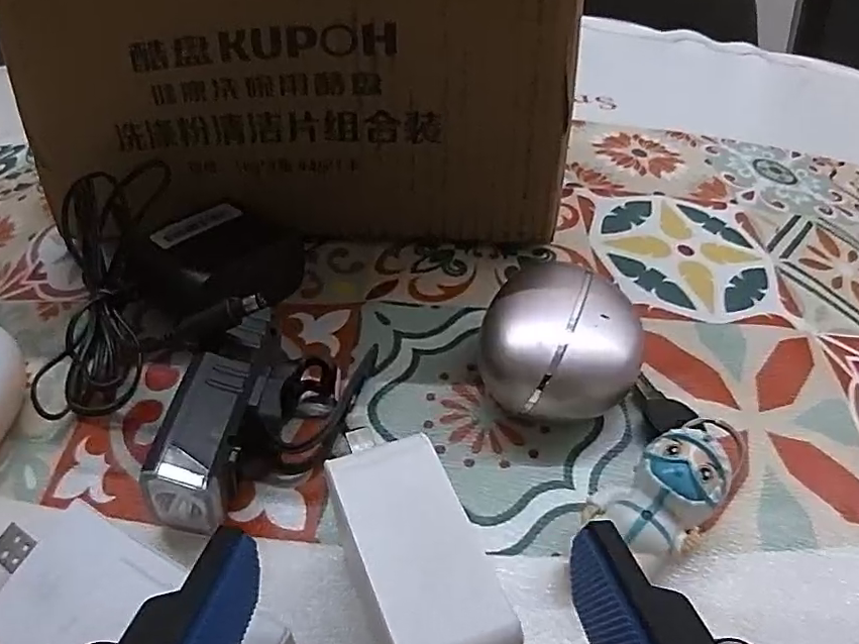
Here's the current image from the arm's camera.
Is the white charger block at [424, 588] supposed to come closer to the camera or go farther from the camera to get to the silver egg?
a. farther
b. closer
a. farther

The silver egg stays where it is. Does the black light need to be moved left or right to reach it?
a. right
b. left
a. right

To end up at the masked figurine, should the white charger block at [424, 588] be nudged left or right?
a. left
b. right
b. right

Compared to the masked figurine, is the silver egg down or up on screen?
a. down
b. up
b. up

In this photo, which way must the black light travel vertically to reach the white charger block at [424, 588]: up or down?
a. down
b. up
a. down

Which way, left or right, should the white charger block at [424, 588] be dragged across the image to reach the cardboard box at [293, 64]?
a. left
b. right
a. left

